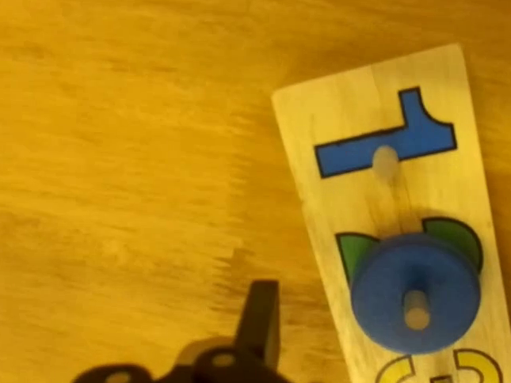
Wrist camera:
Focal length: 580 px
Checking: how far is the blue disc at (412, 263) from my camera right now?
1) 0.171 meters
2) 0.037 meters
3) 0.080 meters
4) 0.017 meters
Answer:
1) 0.171 meters
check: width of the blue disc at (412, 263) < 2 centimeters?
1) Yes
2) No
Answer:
2) No
